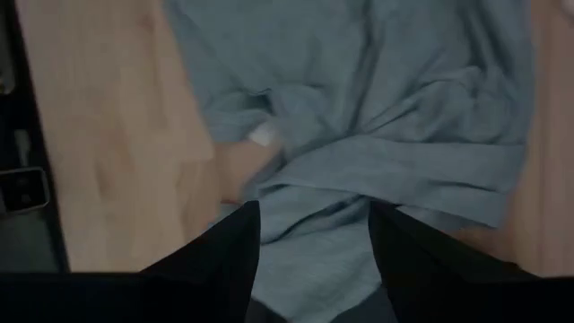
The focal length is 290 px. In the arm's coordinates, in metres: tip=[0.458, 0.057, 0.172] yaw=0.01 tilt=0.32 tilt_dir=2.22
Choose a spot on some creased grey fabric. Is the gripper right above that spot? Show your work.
Creased grey fabric: at (377, 135)
Going straight down, the gripper lands at: (331, 167)
Gap right in the picture ≈ 0.037 m
Gap up in the picture ≈ 0.029 m
Picture right, in the arm's axes = (cos(yaw), sin(yaw)) = (cos(0.01), sin(0.01)) = (1.000, 0.010)
Picture up, in the arm's axes = (-sin(yaw), cos(yaw)) = (-0.010, 1.000)
Move = gap right × picture right + gap up × picture up = 0.037 × (1.000, 0.010) + 0.029 × (-0.010, 1.000) = (0.037, 0.029) m
New position = tip + move = (0.458, 0.057) + (0.037, 0.029) = (0.495, 0.086) m
Distance to move = √(0.037² + 0.029²) = 0.047 m
Lined up (within 0.02 m)? 0.047 ≥ 0.02, so no
